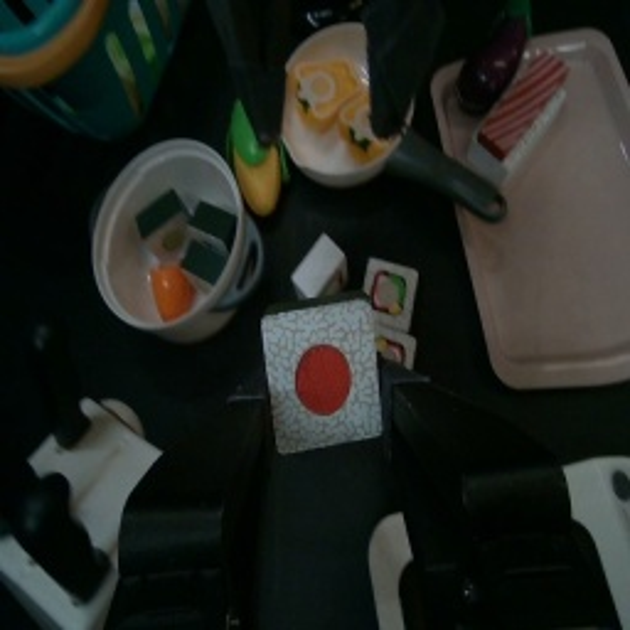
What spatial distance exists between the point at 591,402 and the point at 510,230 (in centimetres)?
14.1

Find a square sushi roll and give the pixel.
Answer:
(321, 375)

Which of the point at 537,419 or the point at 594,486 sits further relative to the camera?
the point at 537,419

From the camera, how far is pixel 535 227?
15.16 inches

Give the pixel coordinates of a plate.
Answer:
(301,153)

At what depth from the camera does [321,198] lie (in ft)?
1.388

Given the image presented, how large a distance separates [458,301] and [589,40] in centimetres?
29.1

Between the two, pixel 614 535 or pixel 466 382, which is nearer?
pixel 614 535

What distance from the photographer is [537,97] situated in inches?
15.38

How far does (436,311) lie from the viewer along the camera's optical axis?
14.74 inches

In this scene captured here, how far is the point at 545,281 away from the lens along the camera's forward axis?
37.0 centimetres

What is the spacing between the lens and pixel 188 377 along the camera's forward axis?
15.33 inches

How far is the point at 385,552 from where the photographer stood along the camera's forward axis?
0.207m

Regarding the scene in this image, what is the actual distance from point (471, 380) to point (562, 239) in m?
0.144

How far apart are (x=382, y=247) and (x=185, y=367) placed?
222mm

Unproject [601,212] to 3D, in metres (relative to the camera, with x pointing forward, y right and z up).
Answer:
(0.379, 0.283, 0.078)

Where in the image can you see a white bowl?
[119, 247]

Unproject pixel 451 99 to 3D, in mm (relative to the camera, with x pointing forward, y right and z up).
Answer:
(453, 160, 194)

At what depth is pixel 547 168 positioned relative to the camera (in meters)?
0.399
